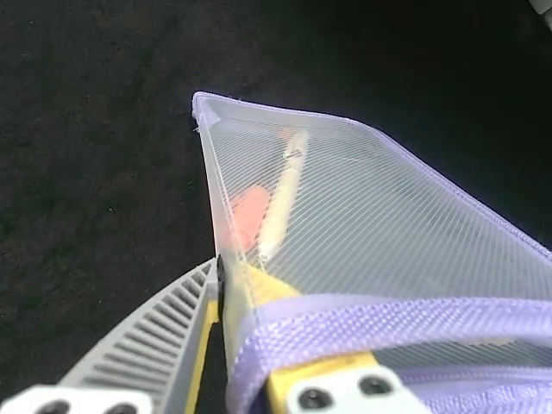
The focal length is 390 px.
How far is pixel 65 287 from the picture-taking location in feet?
0.78

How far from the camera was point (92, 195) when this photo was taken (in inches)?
9.78

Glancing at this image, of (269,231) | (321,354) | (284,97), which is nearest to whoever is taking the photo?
(321,354)

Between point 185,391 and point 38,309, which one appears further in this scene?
point 38,309

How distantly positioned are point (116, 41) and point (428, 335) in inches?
10.19

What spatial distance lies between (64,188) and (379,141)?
0.21 m

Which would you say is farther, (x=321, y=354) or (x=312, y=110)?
(x=312, y=110)

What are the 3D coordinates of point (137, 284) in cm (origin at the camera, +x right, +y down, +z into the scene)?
(-8.0, 5.1, 24.6)

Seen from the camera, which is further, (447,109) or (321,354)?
(447,109)

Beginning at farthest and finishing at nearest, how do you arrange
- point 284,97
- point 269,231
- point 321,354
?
point 284,97 → point 269,231 → point 321,354

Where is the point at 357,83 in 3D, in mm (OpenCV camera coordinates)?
(68, -88, 292)

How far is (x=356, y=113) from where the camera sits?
0.29m

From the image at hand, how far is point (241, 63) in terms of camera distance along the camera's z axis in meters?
0.28

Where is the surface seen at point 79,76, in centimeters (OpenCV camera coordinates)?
(-12.1, -8.2, 25.6)

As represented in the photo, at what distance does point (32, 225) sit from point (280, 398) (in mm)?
220

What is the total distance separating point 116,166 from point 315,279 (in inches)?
5.88

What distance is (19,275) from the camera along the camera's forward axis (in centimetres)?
23.4

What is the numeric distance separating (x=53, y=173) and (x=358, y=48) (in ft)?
0.75

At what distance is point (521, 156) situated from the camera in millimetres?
311

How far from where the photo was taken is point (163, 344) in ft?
0.30

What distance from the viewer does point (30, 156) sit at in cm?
24.5

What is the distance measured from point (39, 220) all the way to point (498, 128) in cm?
33.6

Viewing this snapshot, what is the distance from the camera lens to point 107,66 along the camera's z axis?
26.0 cm
